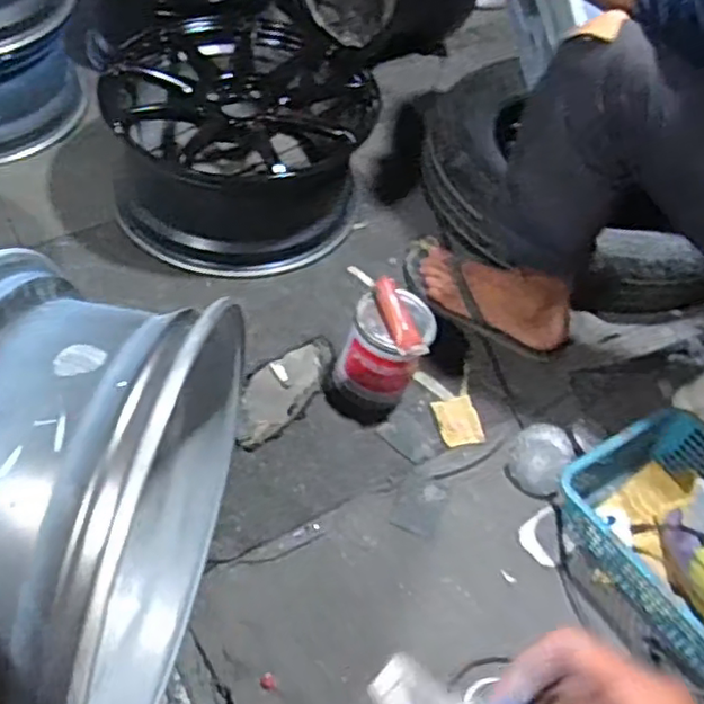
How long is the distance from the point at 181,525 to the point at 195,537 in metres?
0.022

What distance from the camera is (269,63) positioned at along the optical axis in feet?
3.878

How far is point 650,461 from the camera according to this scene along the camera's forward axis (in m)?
1.024

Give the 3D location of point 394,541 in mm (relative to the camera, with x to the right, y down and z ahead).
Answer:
(46, 222, 914)

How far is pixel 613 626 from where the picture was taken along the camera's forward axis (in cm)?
89.2

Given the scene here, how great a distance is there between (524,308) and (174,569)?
0.585 meters

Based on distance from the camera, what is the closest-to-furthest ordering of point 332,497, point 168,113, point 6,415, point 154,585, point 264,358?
point 6,415 < point 154,585 < point 332,497 < point 264,358 < point 168,113

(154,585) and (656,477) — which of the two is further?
(656,477)

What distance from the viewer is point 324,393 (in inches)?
40.00

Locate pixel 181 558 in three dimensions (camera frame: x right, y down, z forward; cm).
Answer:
(-19.3, 22.9, 82.9)

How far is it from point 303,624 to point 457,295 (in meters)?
0.512

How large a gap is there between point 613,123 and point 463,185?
1.260 feet

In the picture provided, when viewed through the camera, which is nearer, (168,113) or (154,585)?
(154,585)

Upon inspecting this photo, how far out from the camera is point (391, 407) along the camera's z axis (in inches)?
40.59

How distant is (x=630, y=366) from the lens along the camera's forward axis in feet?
3.685

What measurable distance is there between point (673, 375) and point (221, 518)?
660 mm

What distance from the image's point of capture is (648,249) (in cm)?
106.4

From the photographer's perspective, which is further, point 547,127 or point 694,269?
point 694,269

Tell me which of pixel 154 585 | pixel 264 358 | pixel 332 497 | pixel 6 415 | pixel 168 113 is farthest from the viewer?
pixel 168 113

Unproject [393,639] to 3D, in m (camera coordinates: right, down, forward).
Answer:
(0.040, 0.306, 0.835)

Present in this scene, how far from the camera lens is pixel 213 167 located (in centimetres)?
125.3

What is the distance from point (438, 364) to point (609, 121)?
42.0 cm

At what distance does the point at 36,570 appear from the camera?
46.0 cm
